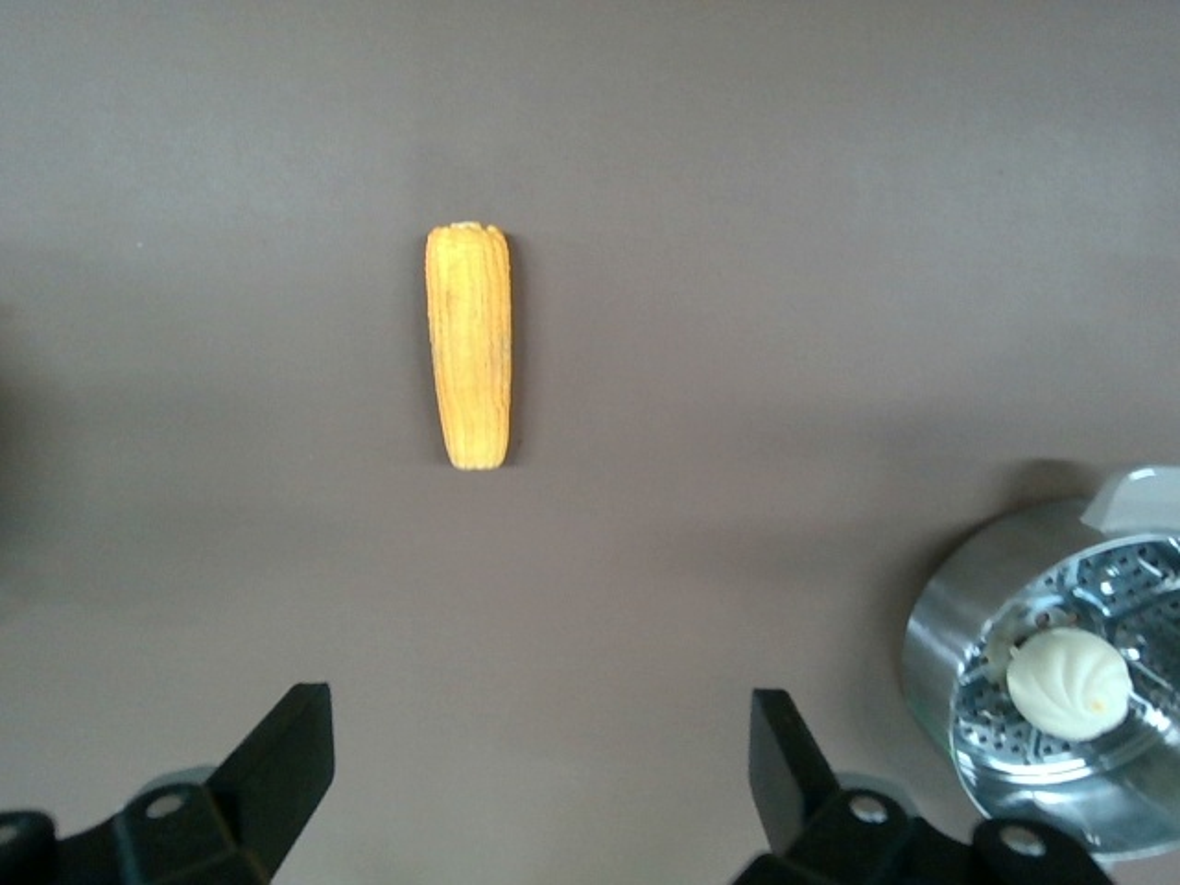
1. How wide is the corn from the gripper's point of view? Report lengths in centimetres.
Roughly 4.8 centimeters
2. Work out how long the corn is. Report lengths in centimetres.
Roughly 15.3 centimeters
